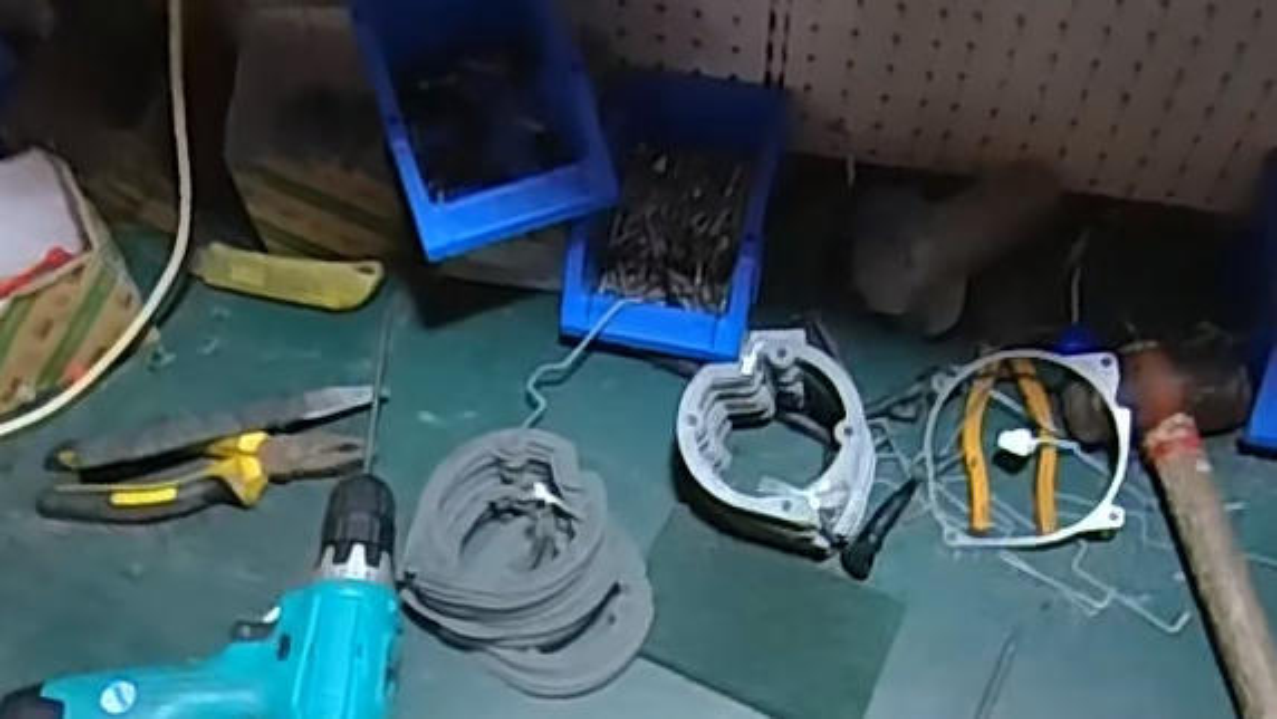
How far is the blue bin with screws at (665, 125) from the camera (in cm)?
82.7
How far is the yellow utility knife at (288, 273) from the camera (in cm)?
85.0
